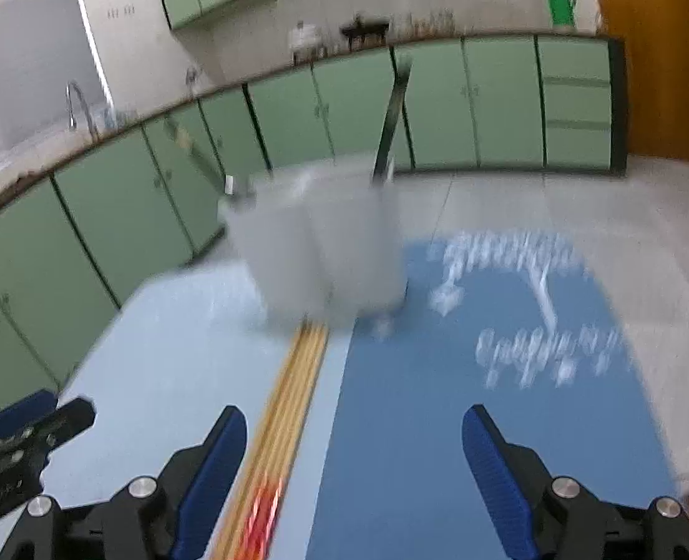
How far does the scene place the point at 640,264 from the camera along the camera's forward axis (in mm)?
1048

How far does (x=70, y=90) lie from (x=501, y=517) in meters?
2.223

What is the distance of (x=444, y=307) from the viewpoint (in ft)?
1.067

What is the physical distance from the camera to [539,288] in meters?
0.314

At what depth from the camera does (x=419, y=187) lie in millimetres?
1941

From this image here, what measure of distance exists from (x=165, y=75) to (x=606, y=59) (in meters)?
2.611

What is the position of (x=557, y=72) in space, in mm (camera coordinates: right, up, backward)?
(1016, 1041, -1455)

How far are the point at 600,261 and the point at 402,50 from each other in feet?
4.542

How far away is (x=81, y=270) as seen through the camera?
1.265 meters

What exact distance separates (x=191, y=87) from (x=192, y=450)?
280.7 centimetres

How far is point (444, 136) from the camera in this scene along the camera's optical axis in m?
1.912

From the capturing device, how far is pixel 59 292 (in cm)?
117.4

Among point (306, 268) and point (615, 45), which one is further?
point (615, 45)

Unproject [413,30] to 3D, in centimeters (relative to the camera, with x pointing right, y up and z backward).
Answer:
(35.8, 136.6, -174.0)

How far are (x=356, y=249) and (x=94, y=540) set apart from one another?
27.4 centimetres

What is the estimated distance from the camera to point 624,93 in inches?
52.99

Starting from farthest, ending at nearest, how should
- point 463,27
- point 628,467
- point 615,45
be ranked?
point 463,27 → point 615,45 → point 628,467

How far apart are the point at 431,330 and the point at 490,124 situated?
71.95 inches

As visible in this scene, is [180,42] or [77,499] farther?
[180,42]

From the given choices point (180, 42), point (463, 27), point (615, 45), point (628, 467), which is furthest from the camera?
point (180, 42)

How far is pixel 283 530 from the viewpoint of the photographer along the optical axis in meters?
0.190

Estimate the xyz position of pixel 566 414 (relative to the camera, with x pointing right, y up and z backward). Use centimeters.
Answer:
(14.5, -8.5, -20.7)

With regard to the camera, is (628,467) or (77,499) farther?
(77,499)
